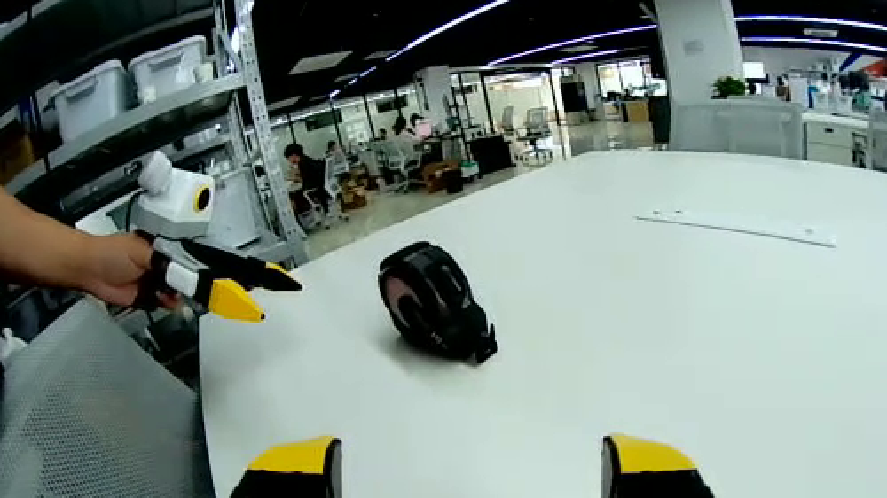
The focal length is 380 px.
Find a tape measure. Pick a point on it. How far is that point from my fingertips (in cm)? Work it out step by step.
Where the fingertips would meet: pixel (485, 435), depth ≈ 12.5 cm
Tape measure: pixel (431, 298), depth ≈ 27.5 cm
Forward = object depth - fingertip depth = 27.5 - 12.5 = 15.0 cm
Right of the fingertips ≈ -3.6 cm
Down from the fingertips ≈ -3.6 cm
Distance = √(forward² + right² + down²) = √(15.0² + (-3.6)² + (-3.6)²) = 15.8 cm
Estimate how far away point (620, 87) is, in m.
4.820
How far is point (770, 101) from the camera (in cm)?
72.2
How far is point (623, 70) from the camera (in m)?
4.745
